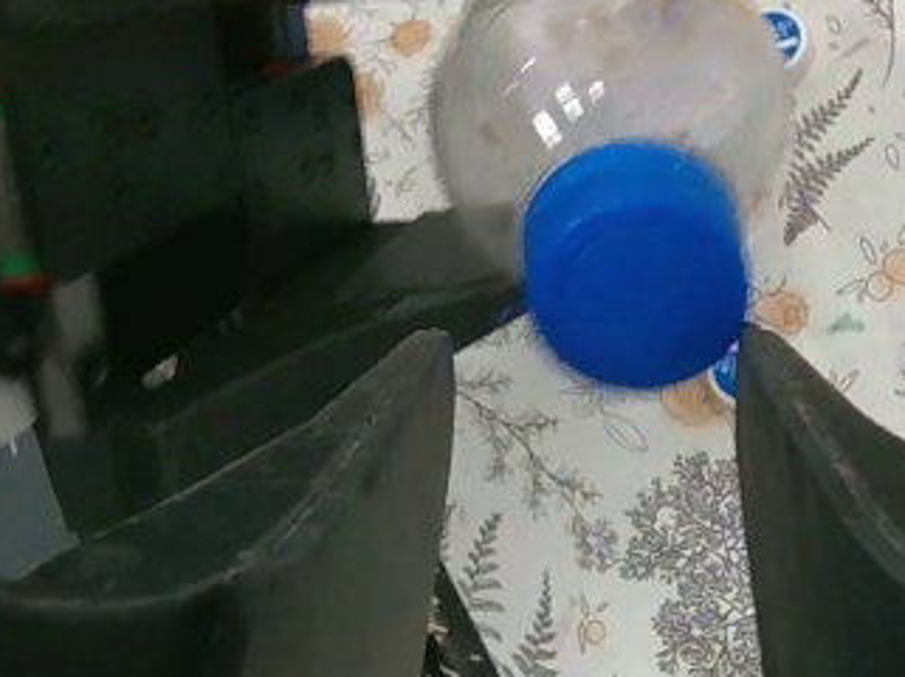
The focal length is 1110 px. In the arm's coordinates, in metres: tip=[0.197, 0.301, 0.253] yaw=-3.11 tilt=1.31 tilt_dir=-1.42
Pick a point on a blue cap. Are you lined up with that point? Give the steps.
Blue cap: at (632, 229)
Spot straight below the gripper: (594, 355)
Gap right in the picture ~ 0.011 m
Gap up in the picture ~ 0.011 m
Picture right, in the arm's axes = (cos(yaw), sin(yaw)) = (cos(-3.11), sin(-3.11)) = (-1.000, -0.032)
Picture up, in the arm's axes = (-sin(yaw), cos(yaw)) = (0.032, -1.000)
Move = gap right * picture right + gap up * picture up = 0.011 * (-1.000, -0.032) + 0.011 * (0.032, -1.000) = (-0.011, -0.011) m
New position = tip + move = (0.197, 0.301) + (-0.011, -0.011) = (0.186, 0.290) m
Length of the move = sqrt((-0.011)**2 + (-0.011)**2) = 0.016 m
Lined up (within 0.02 m)? 0.016 < 0.02, so yes
